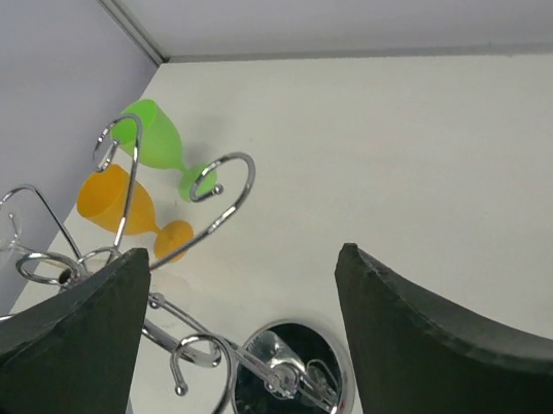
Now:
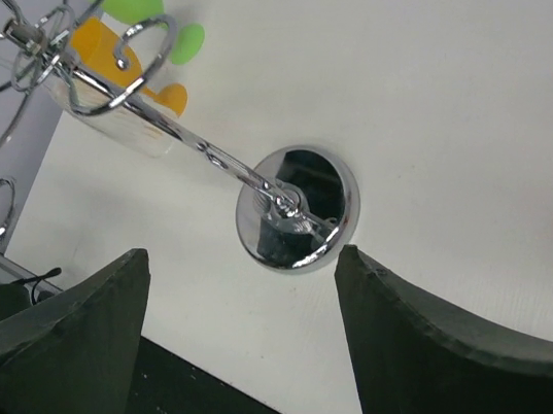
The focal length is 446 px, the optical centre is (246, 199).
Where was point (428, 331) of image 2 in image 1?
on the gripper
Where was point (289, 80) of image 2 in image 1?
[295, 246]
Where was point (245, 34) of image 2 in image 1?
[256, 188]
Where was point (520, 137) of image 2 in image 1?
hidden
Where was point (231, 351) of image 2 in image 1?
out of view
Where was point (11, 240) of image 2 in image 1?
out of view
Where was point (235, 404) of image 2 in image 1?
out of view
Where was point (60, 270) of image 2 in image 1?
hidden
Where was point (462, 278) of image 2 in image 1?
out of view
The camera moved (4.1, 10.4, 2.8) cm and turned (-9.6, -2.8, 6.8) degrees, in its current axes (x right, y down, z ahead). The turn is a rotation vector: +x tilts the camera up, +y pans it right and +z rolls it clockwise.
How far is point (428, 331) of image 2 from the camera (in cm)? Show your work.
In image 1: it moves with the camera, so can't triangulate
Depth by eye ≈ 7.7 cm
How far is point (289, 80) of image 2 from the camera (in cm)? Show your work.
In image 1: (295, 246)
Lens distortion: small
Corrected for the turn = (295, 246) rotated by (9.6, 2.8, -6.8) degrees = (318, 164)
Parallax in y = 164 − 80 = 84 px
Pixels from centre = 164 − 199 = -35 px
Depth = (focal length × move down − pixels from centre × move ahead) / parallax = (446 × 10.4 − (-35) × 2.8) / 84 = (4638.4 − (-98)) / 84 = 4736.4 / 84 = 56.4 cm
